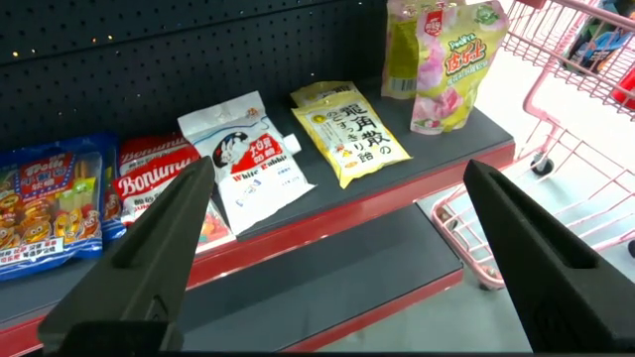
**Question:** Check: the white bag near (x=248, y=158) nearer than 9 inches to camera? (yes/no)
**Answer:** no

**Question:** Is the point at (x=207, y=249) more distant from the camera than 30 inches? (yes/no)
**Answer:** no

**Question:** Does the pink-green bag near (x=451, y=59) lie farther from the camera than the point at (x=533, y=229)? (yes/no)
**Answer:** yes

